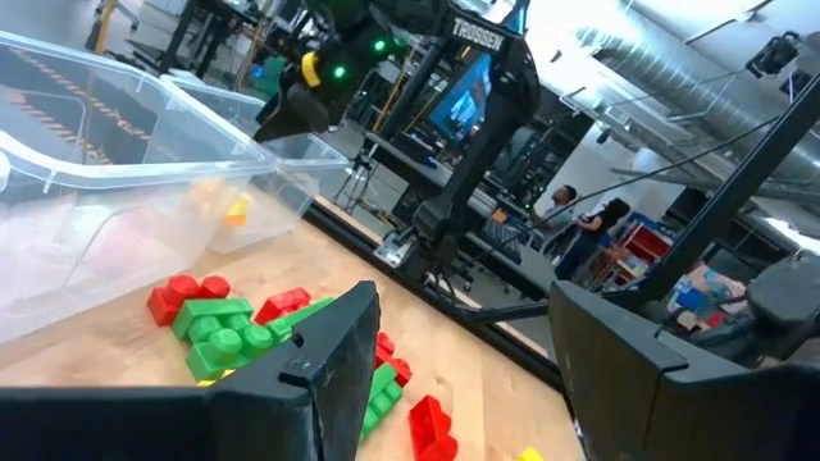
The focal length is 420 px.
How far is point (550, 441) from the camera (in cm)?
58.6
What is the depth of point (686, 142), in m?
4.671
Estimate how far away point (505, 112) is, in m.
0.683
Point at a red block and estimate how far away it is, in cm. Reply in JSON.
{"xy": [433, 443], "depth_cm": 40.8}
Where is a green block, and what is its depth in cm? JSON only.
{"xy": [197, 307], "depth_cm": 36.9}
